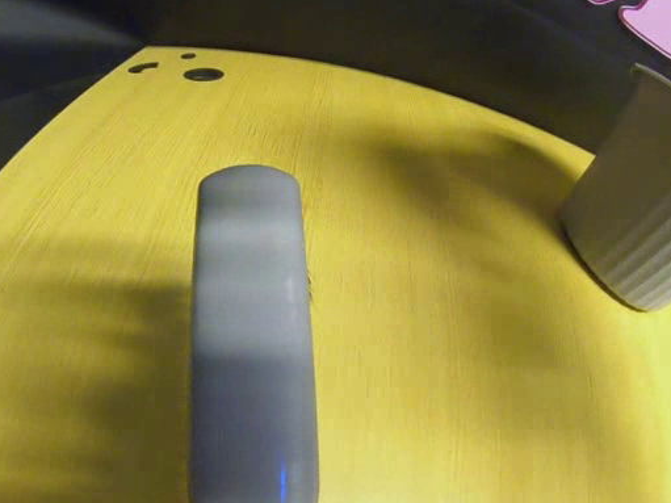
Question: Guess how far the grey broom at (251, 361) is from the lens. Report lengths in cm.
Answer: Approx. 10.1 cm.

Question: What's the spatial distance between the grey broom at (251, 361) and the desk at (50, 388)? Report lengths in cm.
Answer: Approx. 18.4 cm.

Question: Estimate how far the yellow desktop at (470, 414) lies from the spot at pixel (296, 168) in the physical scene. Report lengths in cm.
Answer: Approx. 28.1 cm.

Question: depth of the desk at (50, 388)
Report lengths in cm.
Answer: Approx. 19.5 cm.

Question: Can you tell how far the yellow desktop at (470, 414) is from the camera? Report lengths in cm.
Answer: Approx. 25.8 cm.

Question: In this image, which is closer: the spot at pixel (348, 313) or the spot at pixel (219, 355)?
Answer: The spot at pixel (219, 355).

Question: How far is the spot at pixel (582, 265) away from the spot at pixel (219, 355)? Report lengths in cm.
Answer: Approx. 43.7 cm.

